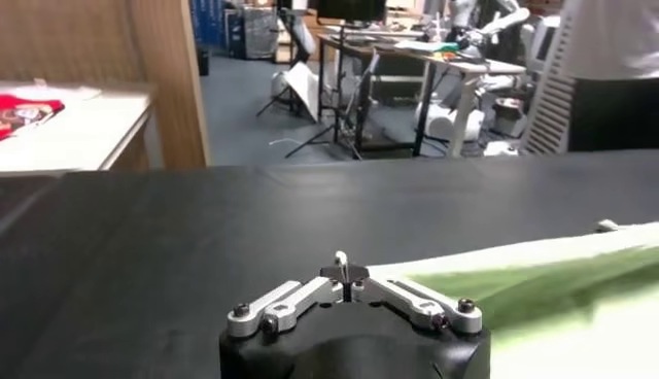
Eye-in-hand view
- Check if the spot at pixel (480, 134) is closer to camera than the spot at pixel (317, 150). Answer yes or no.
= No
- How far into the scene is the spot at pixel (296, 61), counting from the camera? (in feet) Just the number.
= 12.2
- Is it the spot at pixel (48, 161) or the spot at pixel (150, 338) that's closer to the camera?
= spot at pixel (150, 338)
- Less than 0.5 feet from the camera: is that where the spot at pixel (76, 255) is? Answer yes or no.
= No
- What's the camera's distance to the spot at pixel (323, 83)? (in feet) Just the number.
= 10.7
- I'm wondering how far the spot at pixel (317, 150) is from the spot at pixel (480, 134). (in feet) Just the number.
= 5.1
